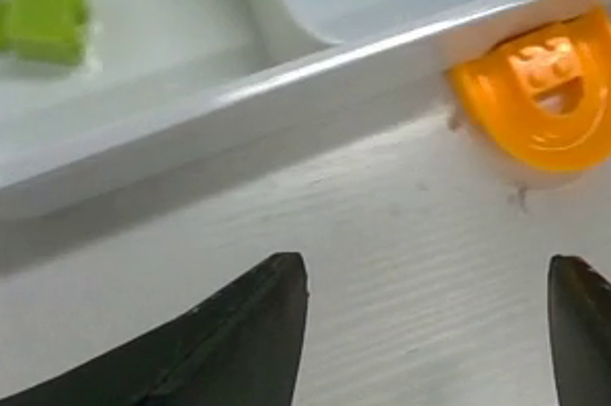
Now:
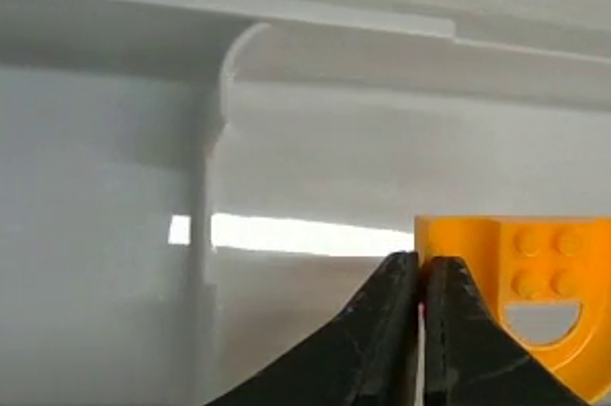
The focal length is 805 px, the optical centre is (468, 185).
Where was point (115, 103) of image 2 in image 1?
out of view
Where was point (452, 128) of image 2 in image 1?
out of view
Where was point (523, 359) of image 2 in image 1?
on the gripper
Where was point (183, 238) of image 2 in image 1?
out of view
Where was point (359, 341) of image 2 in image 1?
on the gripper
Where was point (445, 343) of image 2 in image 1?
on the gripper
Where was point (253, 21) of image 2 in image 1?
out of view
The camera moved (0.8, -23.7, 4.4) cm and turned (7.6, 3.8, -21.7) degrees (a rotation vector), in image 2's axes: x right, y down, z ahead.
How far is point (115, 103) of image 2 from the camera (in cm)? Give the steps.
Same point in image 1: out of view, so can't triangulate
Depth: about 18.8 cm
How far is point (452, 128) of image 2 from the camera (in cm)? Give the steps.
Same point in image 1: out of view, so can't triangulate
Depth: about 22.1 cm
